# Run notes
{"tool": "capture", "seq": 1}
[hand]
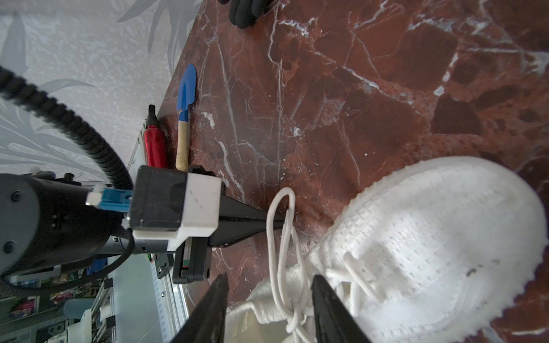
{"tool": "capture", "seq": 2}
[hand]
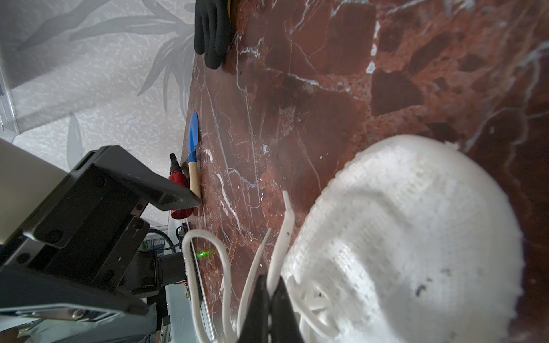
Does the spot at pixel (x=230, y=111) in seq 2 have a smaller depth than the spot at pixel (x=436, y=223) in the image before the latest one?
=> nope
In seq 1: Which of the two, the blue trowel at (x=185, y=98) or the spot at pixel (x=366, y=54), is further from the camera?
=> blue trowel at (x=185, y=98)
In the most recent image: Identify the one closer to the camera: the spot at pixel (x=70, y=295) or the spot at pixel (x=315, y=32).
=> spot at pixel (x=70, y=295)
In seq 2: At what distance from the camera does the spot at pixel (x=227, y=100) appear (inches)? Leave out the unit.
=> 11.8
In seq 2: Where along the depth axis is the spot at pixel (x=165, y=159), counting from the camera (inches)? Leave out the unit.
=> 25.3
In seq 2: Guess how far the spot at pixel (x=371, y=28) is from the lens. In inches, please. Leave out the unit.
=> 4.6
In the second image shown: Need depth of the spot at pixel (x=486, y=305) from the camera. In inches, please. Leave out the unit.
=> 2.6
